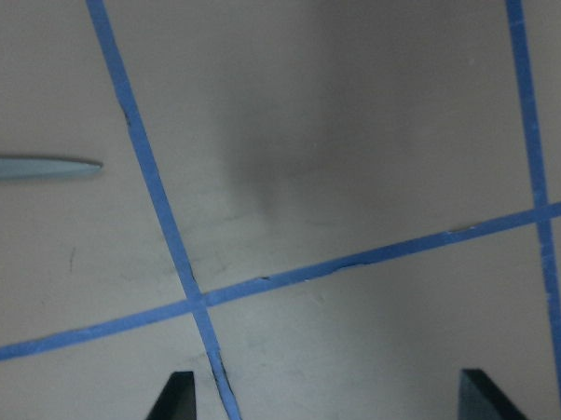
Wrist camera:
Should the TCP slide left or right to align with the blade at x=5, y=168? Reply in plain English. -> left
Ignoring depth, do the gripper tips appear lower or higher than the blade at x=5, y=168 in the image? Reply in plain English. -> In the image, the gripper tips appear lower than the blade at x=5, y=168.
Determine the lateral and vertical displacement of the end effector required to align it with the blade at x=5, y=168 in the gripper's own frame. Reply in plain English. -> It's 19.3 cm left and 8.2 cm up in the gripper's frame.
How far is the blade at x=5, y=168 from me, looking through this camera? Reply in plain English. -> I'd say 27.1 cm.
